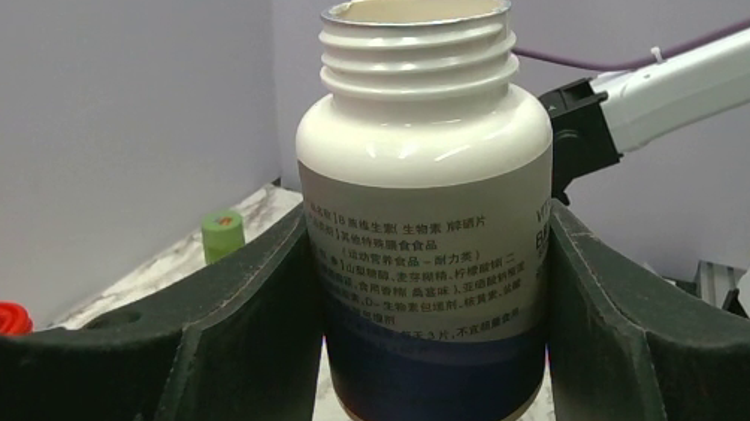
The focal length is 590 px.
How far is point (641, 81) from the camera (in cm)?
45.2
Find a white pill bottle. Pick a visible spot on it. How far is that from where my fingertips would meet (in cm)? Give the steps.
Where the fingertips would meet: at (437, 213), depth ≈ 14.9 cm
White pill bottle: at (423, 154), depth ≈ 9.3 cm
Ahead = object depth - fingertip depth = 9.3 - 14.9 = -5.6 cm
Right of the fingertips ≈ 0.0 cm
Down from the fingertips ≈ -1.6 cm
Distance = √(ahead² + right² + down²) = √((-5.6)² + 0.0² + (-1.6)²) = 5.8 cm
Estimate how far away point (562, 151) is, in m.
0.449
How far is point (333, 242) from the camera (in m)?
0.104
